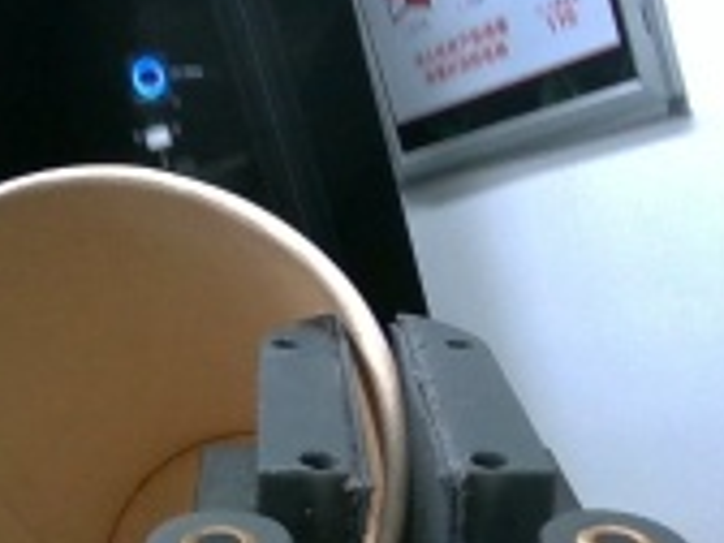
From where this photo was taken, how far away is the point at (407, 122)? [m]

Roughly 1.86 m.

What is the distance between the camera and the point at (40, 88)? [m]

Roughly 1.48 m.

Distance between the point at (329, 71) and the point at (583, 161) please
[m]

Roughly 0.47 m.

the depth at the point at (571, 196)? [m]

Roughly 1.70 m.

